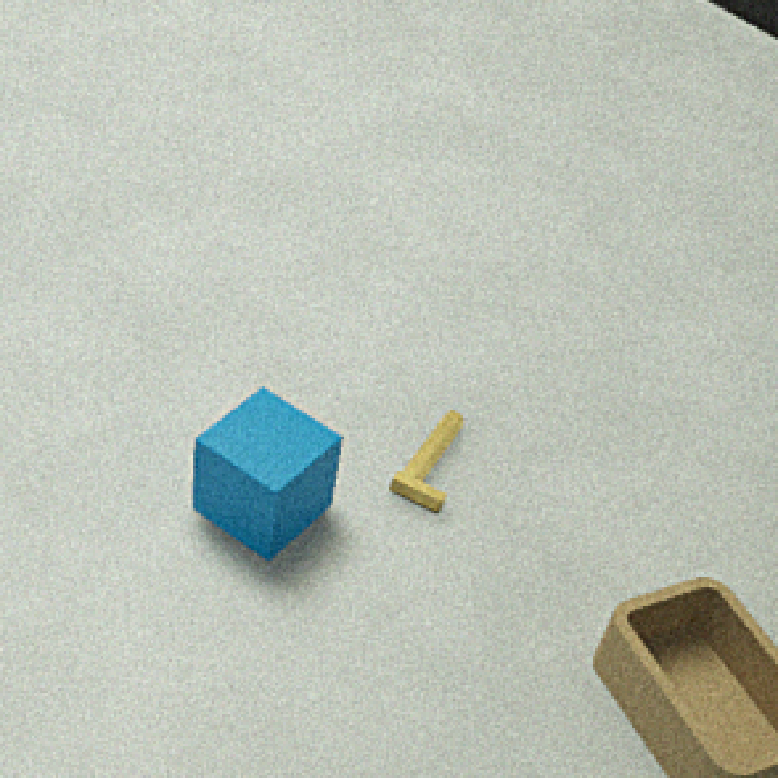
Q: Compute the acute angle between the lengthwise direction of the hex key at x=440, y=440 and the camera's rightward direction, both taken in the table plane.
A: 63 deg
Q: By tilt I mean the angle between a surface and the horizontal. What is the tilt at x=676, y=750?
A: 90 deg
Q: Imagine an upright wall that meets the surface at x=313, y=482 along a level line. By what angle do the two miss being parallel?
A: 1 deg
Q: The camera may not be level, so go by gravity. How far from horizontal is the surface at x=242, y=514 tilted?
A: 90 deg
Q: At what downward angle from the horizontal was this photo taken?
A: 42 deg
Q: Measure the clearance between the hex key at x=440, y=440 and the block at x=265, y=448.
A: 2.4 cm
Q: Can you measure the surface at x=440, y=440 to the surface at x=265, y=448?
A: 9.1 cm
